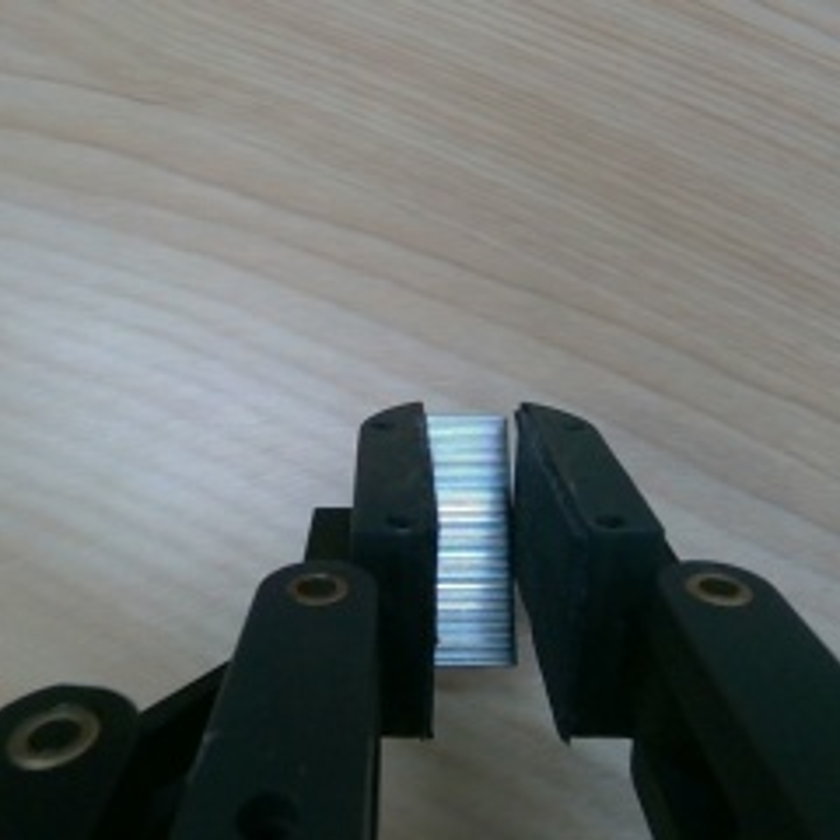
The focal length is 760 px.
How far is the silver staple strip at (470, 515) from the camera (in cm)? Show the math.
Physical size ≈ 3.4 cm
Endpoints: (468, 417), (474, 665)
Size in the image = √((474 - 468)² + (665 - 417)²) = 248 px
Distance from the camera = focal length · physical size / size in the image = 760 · 3.4 / 248 = 10.4 cm
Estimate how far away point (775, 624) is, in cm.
6.5
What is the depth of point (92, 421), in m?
0.132
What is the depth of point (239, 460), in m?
0.130
